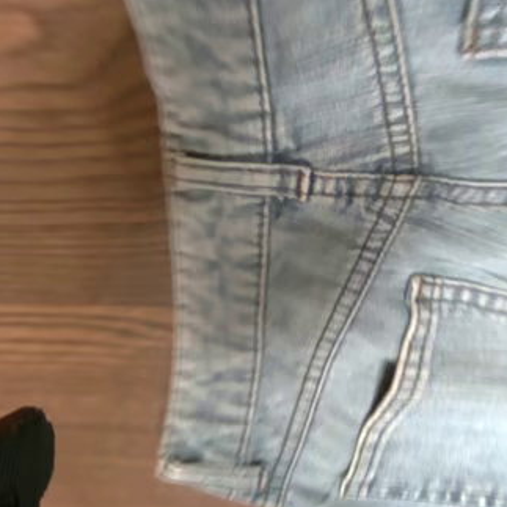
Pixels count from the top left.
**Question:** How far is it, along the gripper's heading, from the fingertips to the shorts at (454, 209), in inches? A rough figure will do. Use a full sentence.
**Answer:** The fingertips would draw even with the shorts at (454, 209) after a forward move of 5 in.

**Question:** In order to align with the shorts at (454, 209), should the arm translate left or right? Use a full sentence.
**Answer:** From the hand's current position, the shorts at (454, 209) is to the right.

